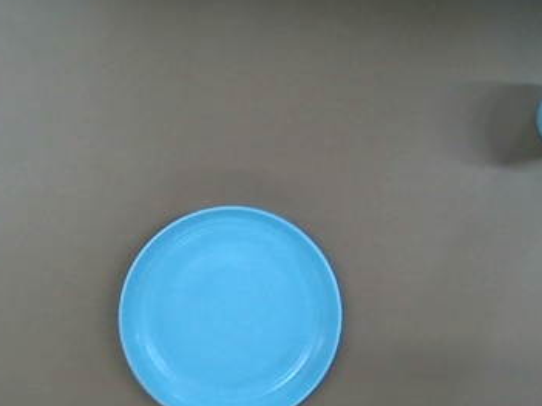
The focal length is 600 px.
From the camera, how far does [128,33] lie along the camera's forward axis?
551mm

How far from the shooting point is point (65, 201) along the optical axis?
540 mm

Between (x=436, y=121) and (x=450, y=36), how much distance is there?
0.080m

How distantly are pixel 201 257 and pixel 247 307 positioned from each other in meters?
0.063

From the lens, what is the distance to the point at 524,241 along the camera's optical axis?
0.574 m

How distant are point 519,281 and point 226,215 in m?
0.287

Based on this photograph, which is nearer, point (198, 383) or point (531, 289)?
point (198, 383)

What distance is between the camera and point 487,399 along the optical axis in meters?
0.563

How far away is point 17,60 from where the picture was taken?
0.542 metres

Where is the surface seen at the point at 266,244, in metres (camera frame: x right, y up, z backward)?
(-0.004, -0.039, -0.547)

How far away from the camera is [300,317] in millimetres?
547

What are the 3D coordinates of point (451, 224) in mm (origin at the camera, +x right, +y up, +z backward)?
(170, -21, -568)

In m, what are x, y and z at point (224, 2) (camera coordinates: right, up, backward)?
(-0.042, 0.181, -0.560)

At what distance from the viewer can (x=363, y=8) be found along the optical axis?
22.47 inches

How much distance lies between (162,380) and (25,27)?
0.341m

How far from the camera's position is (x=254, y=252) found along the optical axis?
0.546m

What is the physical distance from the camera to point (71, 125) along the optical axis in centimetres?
54.3

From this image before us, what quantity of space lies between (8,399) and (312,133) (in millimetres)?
372

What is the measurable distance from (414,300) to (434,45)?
0.781 ft
